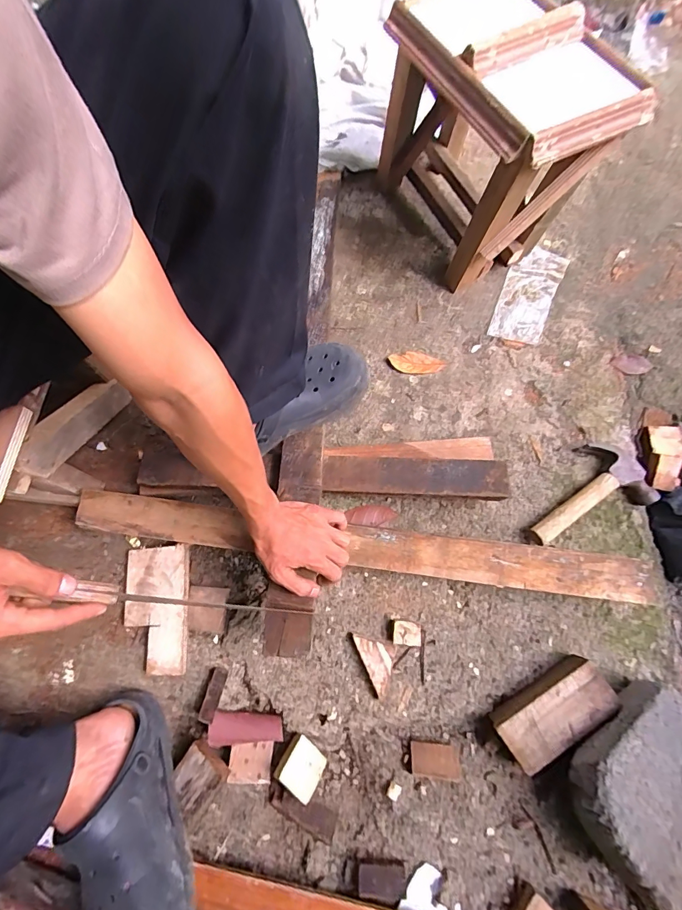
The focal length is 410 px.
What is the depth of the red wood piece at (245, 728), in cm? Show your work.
Edges: (207, 729), (282, 725)
Actual span ≈ 10.3 cm
Span in pixels = √((282 − 207)² + (729 − 725)²) = 75 px
Distance from the camera = focal length × actual span / span in pixels = 410 × 10.3 / 75 = 56.3 cm
